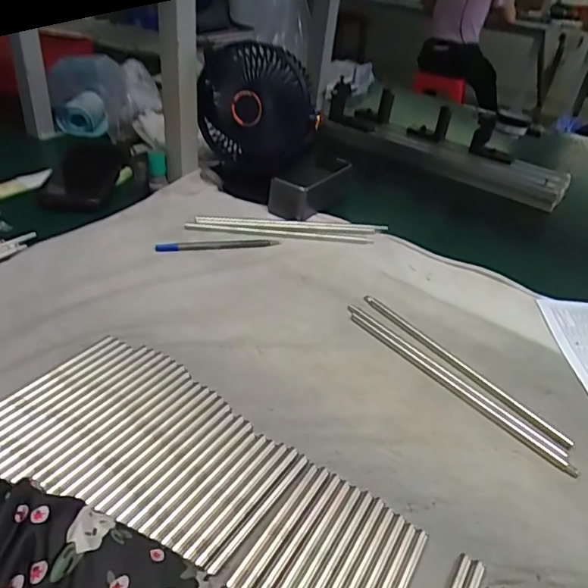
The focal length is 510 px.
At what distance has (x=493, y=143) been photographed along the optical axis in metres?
0.87

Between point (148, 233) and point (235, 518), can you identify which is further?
point (148, 233)

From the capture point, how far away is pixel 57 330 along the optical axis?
456 millimetres

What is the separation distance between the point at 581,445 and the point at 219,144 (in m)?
0.54

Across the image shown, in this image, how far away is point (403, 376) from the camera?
17.72 inches

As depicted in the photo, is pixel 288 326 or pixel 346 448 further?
pixel 288 326

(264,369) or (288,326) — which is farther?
(288,326)

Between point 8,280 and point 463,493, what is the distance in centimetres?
44.2

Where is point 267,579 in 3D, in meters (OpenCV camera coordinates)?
(-0.015, 0.164, 0.296)

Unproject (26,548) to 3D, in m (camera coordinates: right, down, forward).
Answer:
(-0.106, 0.101, 0.203)

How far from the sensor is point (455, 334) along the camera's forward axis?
0.50 metres

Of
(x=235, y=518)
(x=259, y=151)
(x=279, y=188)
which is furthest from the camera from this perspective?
(x=259, y=151)

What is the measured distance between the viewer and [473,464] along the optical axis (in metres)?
0.38

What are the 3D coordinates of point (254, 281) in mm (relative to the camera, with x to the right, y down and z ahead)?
(-41, -13, 542)

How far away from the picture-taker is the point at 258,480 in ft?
1.14

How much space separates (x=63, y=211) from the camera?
24.84 inches

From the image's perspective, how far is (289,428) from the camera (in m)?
0.39

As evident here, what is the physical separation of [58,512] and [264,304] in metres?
0.31

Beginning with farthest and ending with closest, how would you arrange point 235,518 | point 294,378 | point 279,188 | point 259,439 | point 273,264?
point 279,188
point 273,264
point 294,378
point 259,439
point 235,518

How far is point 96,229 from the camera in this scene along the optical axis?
1.976 ft

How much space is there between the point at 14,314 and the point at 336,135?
611mm

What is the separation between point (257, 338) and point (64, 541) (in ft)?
0.90

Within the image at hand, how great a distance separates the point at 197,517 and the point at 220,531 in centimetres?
1.9
